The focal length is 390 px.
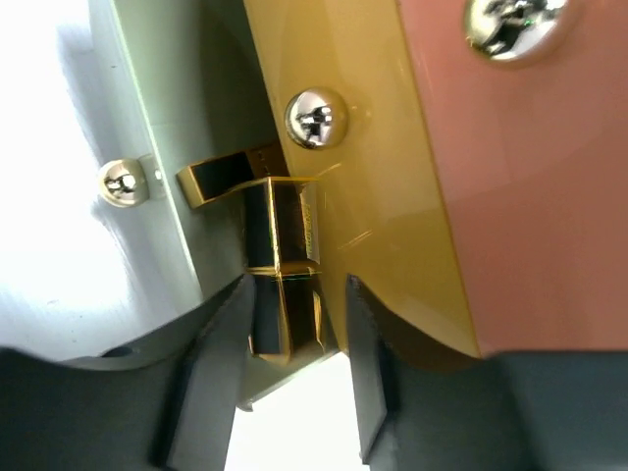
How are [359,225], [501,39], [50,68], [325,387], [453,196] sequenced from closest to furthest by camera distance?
[501,39]
[453,196]
[359,225]
[50,68]
[325,387]

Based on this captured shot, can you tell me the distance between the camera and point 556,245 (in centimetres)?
9.4

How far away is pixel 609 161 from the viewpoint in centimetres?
8.0

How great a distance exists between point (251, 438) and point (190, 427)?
210mm

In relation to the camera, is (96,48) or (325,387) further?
(325,387)

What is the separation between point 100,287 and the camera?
218 millimetres

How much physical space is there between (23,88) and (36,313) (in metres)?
0.120

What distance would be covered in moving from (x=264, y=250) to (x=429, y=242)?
0.068m

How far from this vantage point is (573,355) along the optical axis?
0.112ft

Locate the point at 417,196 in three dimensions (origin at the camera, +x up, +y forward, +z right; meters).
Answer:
(0.014, 0.122, 0.033)

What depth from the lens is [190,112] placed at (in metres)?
0.159

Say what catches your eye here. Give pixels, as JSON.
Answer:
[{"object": "gold-black lipstick", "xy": [283, 280]}]

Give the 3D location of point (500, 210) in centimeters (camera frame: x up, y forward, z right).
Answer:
(0.8, 10.2, 5.0)

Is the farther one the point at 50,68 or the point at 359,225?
the point at 50,68

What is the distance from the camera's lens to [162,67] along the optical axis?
0.152m

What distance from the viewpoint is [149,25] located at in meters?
0.150

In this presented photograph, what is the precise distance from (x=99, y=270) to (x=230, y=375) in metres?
0.146

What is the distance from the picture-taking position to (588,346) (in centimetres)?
9.5
